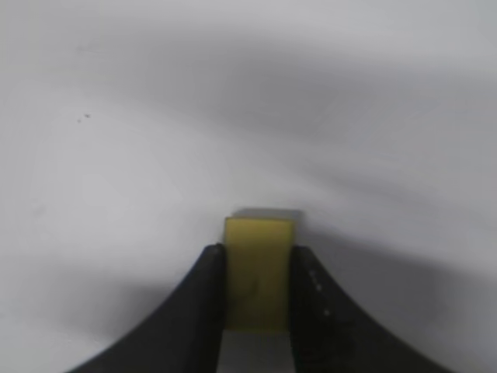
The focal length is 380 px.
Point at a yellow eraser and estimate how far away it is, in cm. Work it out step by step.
Pixel: (261, 268)
Endpoints: (258, 218), (258, 332)
Apparent size = 332 - 218 = 114 px
True size ≈ 3.3 cm
Distance from the camera = focal length · true size / apparent size = 380 · 3.3 / 114 = 11.0 cm
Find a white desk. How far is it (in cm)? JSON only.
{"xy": [155, 117], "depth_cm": 13.1}
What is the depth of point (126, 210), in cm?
13.1
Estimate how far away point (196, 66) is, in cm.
13.2
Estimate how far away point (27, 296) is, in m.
0.131
